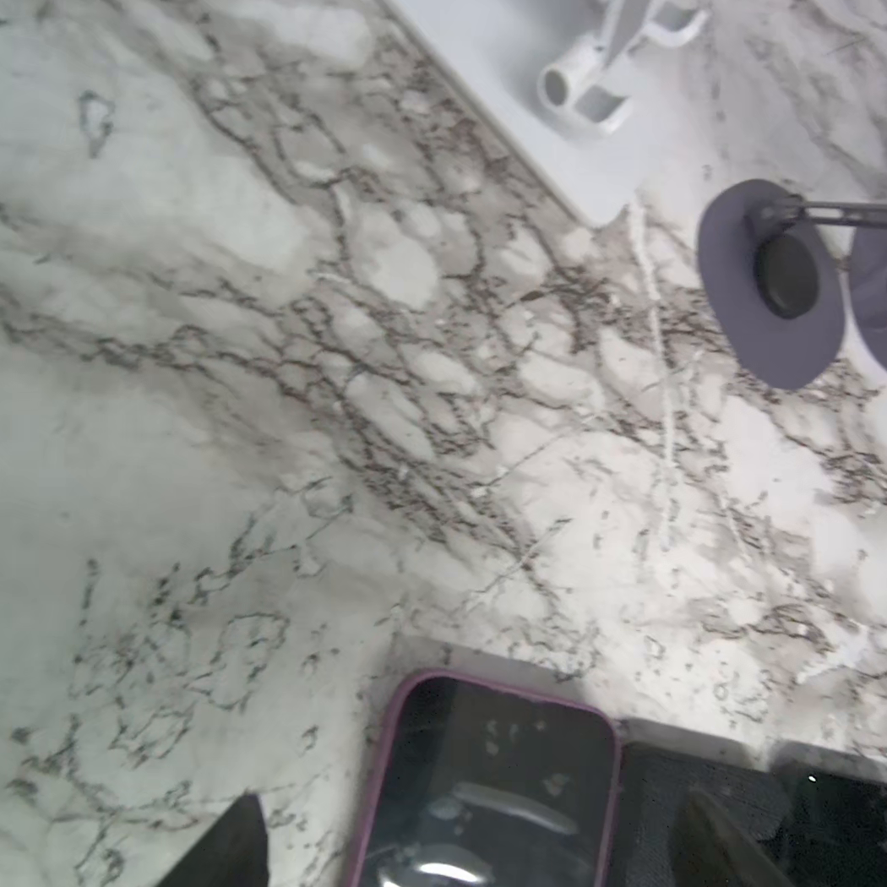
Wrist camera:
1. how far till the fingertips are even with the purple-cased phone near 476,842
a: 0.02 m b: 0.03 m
b
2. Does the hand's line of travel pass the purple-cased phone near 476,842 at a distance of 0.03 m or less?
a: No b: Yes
a
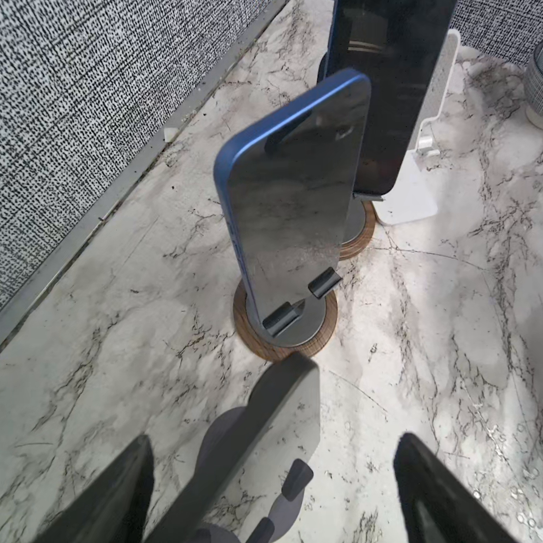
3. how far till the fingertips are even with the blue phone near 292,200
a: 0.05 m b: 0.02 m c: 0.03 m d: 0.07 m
d
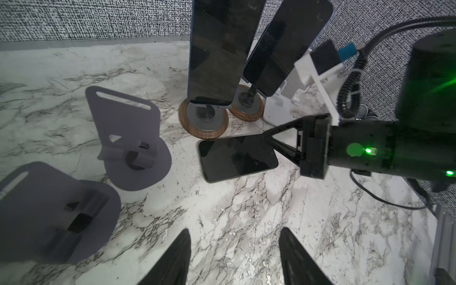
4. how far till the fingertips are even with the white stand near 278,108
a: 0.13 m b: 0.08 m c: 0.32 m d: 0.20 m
c
